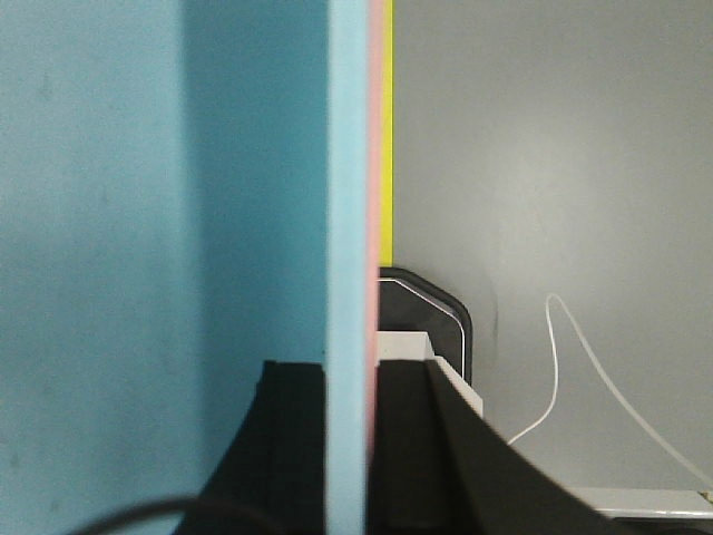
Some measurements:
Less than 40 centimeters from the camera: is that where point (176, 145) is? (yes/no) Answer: yes
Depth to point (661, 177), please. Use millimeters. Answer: 1020 millimeters
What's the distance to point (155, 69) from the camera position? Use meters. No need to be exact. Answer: 0.20 meters
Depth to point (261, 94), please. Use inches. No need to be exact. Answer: 8 inches
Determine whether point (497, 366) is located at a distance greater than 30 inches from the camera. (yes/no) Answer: yes
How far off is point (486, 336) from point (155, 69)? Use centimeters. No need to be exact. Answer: 96 centimeters
